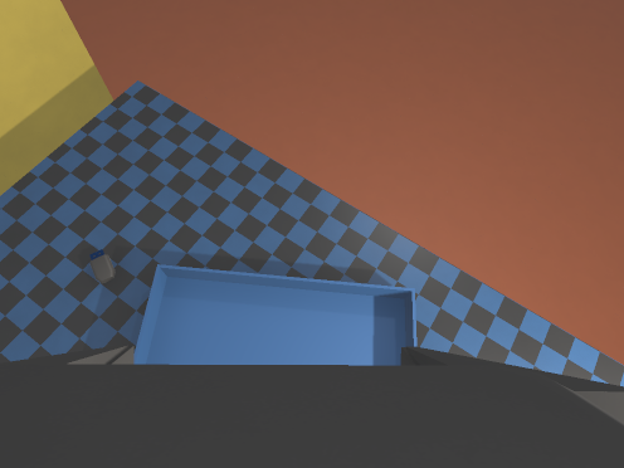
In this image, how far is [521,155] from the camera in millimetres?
1489

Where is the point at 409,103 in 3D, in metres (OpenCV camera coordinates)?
(0.378, -0.507, 1.567)

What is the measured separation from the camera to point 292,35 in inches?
66.77

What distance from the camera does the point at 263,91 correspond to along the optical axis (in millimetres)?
1554

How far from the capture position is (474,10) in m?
1.829

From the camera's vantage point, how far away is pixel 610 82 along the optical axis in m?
1.677

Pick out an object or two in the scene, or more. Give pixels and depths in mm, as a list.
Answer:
- plug (102,267): 419 mm

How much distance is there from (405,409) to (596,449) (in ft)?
0.075

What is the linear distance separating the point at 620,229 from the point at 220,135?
4.750 feet

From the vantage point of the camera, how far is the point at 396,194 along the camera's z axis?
1.386 m

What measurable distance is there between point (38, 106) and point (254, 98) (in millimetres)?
1035

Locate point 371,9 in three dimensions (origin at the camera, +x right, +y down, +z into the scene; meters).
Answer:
(0.265, -1.005, 1.796)

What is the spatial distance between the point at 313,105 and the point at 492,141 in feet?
2.240

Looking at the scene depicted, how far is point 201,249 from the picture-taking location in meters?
0.445

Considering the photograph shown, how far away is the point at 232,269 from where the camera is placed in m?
0.437
